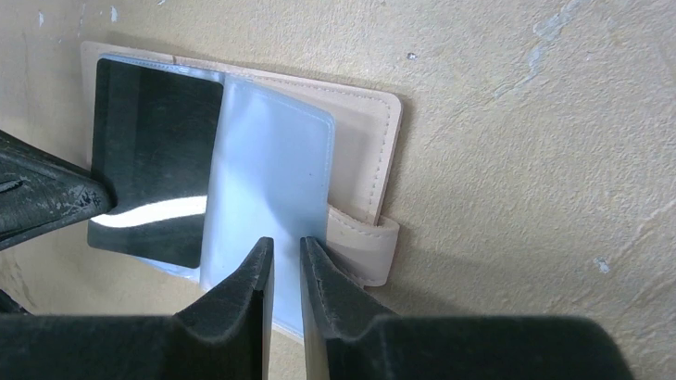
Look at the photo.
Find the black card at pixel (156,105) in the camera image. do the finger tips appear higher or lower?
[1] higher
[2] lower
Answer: 2
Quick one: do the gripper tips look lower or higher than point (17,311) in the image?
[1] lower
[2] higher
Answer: 2
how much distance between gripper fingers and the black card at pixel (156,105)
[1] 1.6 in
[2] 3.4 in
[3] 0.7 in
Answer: 2
